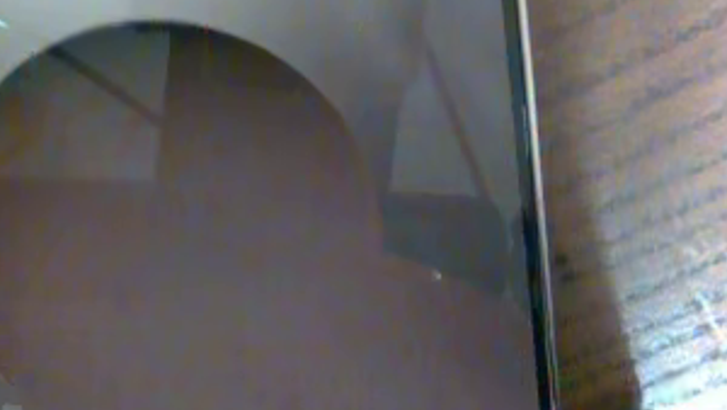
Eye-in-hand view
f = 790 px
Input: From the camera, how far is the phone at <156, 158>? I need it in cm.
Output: It's about 8.4 cm away.
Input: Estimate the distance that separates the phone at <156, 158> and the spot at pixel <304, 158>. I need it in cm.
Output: I get 1.6 cm.
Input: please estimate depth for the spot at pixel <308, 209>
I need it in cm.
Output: About 8.9 cm.
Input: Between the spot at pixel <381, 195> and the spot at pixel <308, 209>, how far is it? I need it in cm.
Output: Roughly 0.8 cm in a straight line.
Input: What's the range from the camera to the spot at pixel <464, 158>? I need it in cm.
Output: Around 9.0 cm.
